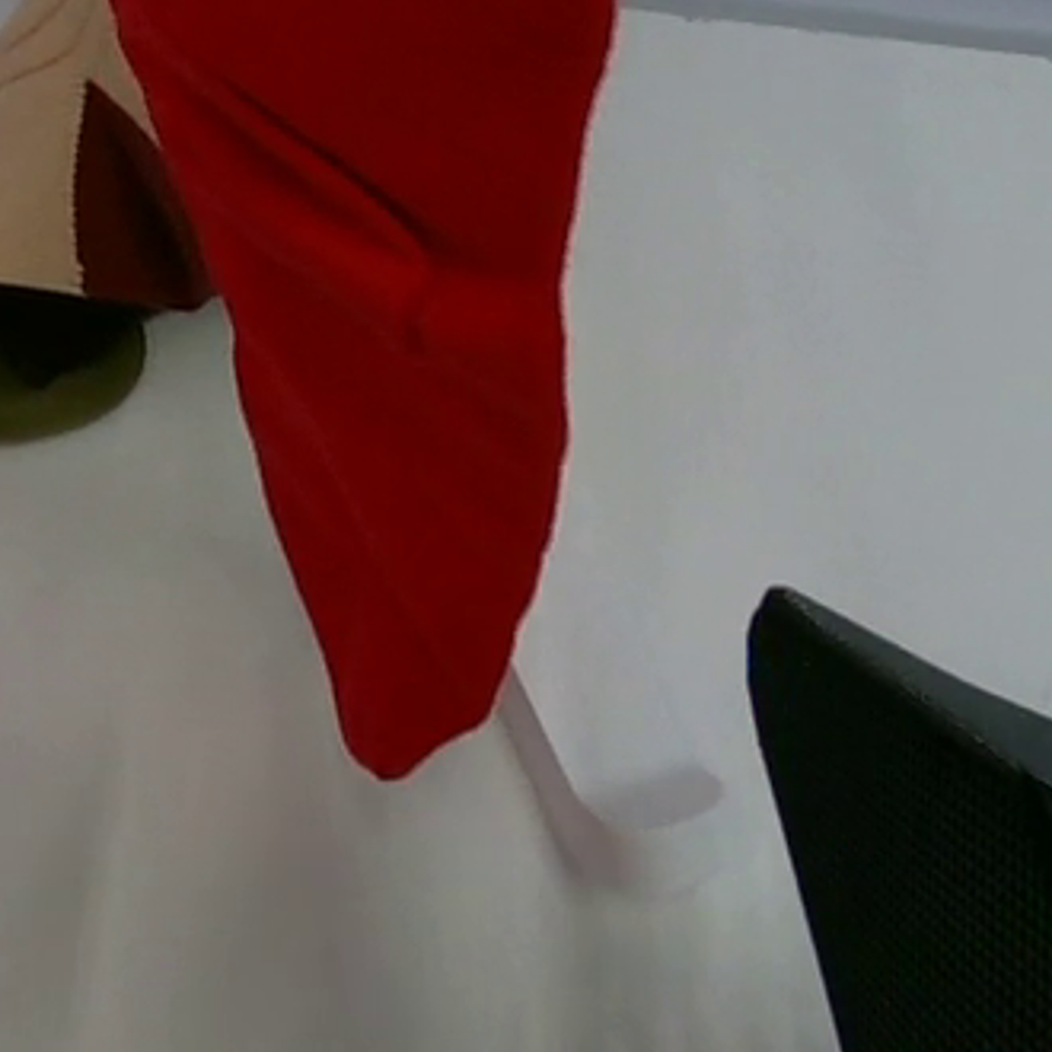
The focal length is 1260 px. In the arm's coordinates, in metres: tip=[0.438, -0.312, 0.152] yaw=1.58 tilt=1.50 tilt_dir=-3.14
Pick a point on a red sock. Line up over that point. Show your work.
Red sock: pixel (390, 192)
Where the gripper would land: (309, 946)
Error right in the image ≈ -0.002 m
Error up in the image ≈ 0.027 m
Image right, in the arm's axes = (cos(yaw), sin(yaw)) = (cos(1.58), sin(1.58)) = (-0.009, 1.000)
Image up, in the arm's axes = (-sin(yaw), cos(yaw)) = (-1.000, -0.009)
Move = error right × image right + error up × image up = -0.002 × (-0.009, 1.000) + 0.027 × (-1.000, -0.009) = (-0.027, -0.002) m
New position = tip + move = (0.438, -0.312) + (-0.027, -0.002) = (0.411, -0.314) m
Length of the move = √((-0.027)² + (-0.002)²) = 0.027 m
Already lined up (within 0.02 m)? 0.027 ≥ 0.02, so no
